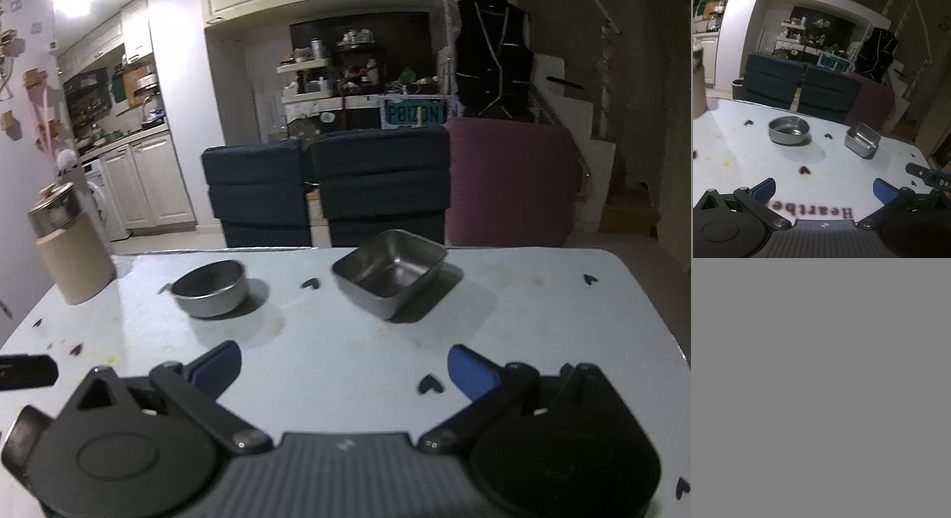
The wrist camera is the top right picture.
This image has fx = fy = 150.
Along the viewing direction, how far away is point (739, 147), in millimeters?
336 millimeters
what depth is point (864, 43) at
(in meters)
1.609 meters
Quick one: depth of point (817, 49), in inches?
68.5 inches
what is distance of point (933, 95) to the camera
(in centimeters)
230.2 centimeters
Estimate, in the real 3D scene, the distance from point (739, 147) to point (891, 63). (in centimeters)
208.6 centimeters
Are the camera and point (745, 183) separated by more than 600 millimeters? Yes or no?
No
